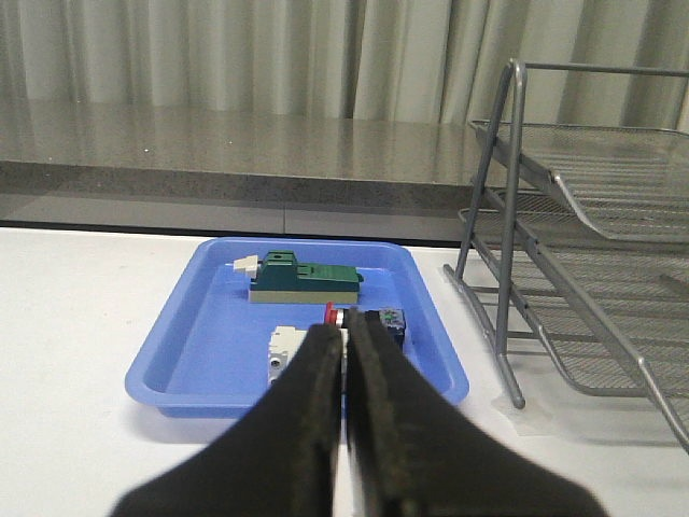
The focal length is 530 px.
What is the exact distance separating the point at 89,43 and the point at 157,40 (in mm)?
152

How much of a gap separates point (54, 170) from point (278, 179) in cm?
29.8

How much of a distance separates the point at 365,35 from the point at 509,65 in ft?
2.682

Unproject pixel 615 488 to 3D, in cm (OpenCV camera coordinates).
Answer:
(18.4, 17.3, 36.3)

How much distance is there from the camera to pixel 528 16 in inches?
48.54

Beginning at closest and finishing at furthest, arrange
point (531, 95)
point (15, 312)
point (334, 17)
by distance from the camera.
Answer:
point (15, 312), point (334, 17), point (531, 95)

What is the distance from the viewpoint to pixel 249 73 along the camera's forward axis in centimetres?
129.1

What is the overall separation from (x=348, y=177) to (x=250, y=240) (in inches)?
6.63

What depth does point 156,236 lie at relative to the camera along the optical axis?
0.744 meters

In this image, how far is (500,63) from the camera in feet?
4.130

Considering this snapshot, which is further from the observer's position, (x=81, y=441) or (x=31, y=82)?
(x=31, y=82)

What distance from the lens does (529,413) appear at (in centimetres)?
43.2

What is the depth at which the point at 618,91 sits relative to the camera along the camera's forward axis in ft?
4.233

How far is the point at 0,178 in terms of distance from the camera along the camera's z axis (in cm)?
71.8

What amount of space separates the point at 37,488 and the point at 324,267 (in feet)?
1.097

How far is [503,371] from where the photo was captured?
0.459 metres

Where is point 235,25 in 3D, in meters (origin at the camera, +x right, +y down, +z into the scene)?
(-0.255, -0.485, 1.230)

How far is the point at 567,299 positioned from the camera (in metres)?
0.381

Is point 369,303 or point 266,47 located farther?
point 266,47

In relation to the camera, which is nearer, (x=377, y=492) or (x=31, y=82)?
(x=377, y=492)

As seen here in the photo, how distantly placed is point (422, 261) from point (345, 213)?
128 millimetres

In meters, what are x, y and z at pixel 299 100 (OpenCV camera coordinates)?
(-0.113, -0.331, 1.306)

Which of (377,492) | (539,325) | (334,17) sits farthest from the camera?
(334,17)
